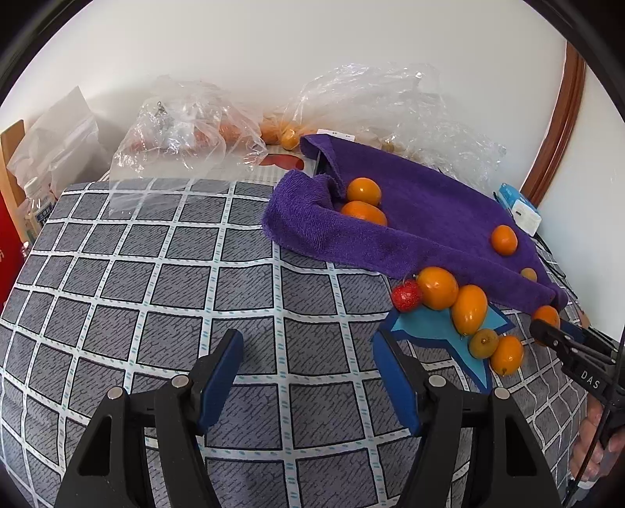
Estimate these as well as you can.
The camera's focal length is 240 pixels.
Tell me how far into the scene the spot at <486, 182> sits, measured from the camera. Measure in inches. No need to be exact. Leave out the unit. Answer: 15
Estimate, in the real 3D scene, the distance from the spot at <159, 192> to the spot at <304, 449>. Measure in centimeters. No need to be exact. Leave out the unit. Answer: 23
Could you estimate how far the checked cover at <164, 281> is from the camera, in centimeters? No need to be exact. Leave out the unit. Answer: 14
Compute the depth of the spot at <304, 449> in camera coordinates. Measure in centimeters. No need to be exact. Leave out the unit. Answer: 9
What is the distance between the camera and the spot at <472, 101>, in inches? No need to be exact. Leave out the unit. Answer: 13
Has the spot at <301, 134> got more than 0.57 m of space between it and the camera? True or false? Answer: False
